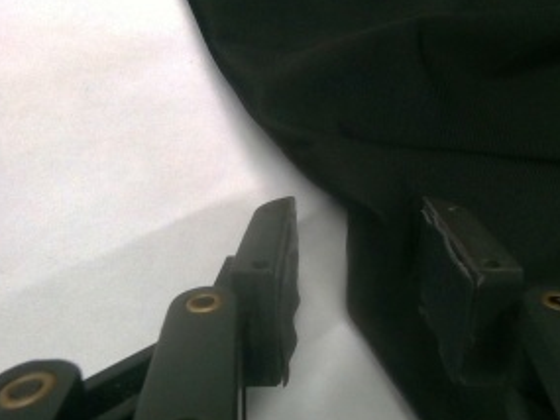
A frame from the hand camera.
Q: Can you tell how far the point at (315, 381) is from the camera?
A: 4.1 inches
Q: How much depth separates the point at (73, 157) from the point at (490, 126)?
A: 1.0 inches
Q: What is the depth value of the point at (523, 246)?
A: 4.7 inches
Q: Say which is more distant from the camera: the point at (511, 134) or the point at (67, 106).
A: the point at (511, 134)
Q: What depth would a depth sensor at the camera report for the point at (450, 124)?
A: 5.3 inches
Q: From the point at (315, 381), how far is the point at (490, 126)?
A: 4.0 inches
